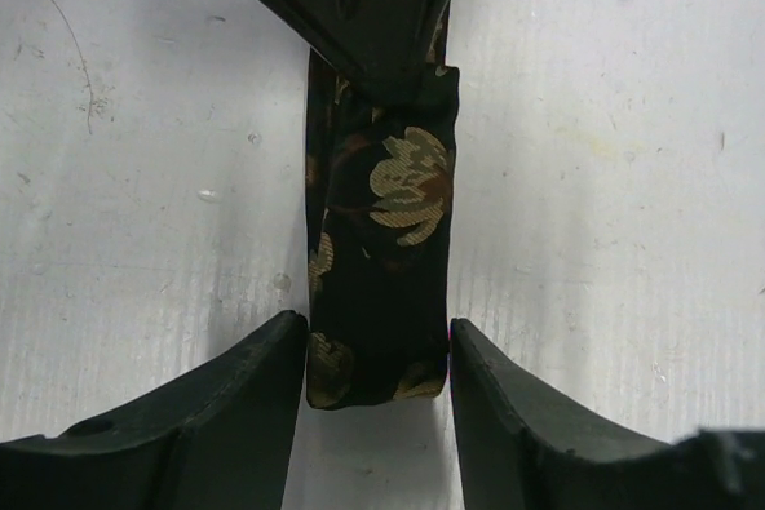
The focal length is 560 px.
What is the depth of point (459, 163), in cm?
17.2
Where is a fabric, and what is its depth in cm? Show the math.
Pixel: (379, 150)
Edge pixels: (370, 404), (382, 108)
Size in pixels = √((382 - 370)² + (404 - 108)²) = 296 px
True size ≈ 7.0 cm
Distance = focal length × true size / size in pixels = 560 × 7.0 / 296 = 13.2 cm
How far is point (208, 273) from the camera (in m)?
0.160
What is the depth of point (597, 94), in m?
0.180
